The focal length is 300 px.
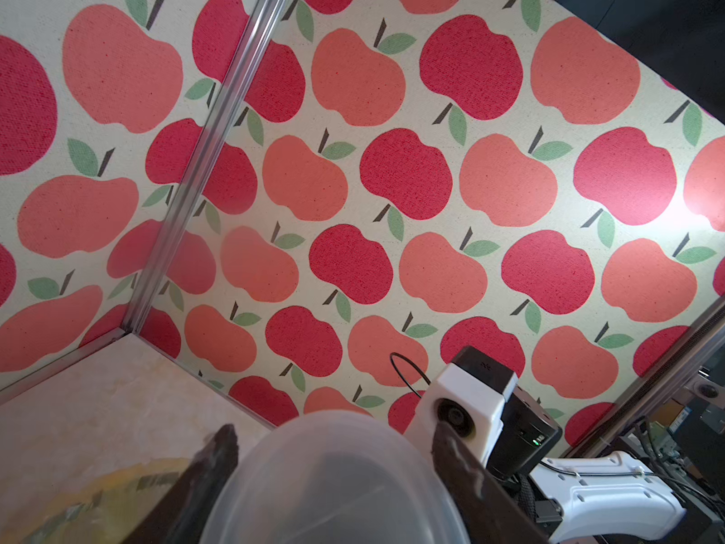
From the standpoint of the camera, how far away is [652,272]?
649mm

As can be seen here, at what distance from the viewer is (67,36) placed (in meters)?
0.29

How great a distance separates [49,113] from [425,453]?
0.49 meters

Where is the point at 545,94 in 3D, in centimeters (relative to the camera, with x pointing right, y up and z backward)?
(32.4, 29.8, -57.3)

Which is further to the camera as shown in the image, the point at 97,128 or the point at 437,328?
the point at 437,328

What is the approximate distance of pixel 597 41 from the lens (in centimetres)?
55.4

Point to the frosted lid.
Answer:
(329, 480)

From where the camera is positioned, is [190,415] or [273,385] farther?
[273,385]

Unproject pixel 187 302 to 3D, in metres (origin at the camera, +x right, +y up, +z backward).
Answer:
(-0.416, -0.068, -0.683)

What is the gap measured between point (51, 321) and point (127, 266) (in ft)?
0.49

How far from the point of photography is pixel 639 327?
2.227ft

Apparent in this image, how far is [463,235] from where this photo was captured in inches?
24.89

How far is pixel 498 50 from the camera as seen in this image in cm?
55.9

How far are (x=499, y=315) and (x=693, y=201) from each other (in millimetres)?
386

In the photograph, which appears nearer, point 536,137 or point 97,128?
point 97,128

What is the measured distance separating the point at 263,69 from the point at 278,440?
66.5 cm

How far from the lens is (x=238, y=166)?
614mm

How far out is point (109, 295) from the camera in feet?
1.86
